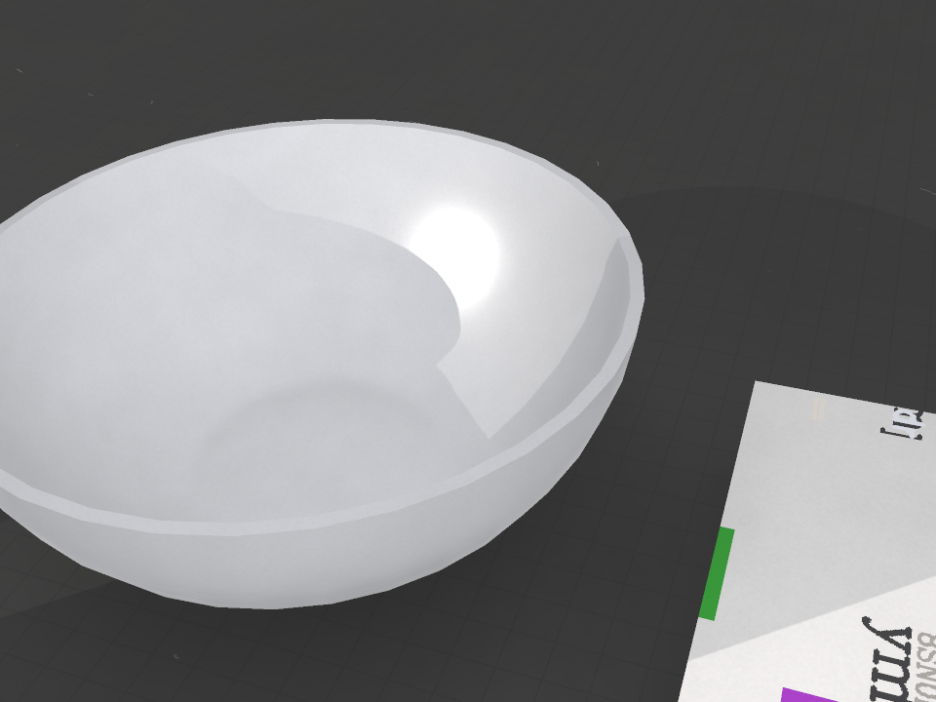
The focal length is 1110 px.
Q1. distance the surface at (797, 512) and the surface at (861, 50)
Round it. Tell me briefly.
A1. Somewhere around 13 inches.

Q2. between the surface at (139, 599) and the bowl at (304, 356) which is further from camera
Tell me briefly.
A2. Probably the bowl at (304, 356).

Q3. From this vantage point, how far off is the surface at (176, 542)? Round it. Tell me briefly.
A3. 7 inches, roughly.

